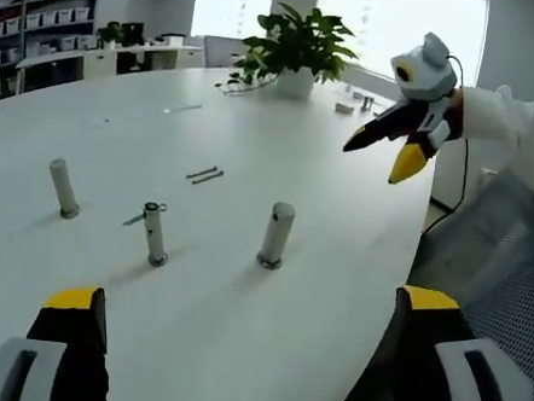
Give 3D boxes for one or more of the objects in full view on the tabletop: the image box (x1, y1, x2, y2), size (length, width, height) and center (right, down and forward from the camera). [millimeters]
1. metal cylindrical pin: [257, 202, 296, 269], [21, 15, 66], [9, 35, 227] mm
2. metal cylindrical pin: [144, 202, 168, 267], [16, 9, 64], [-91, 33, 198] mm

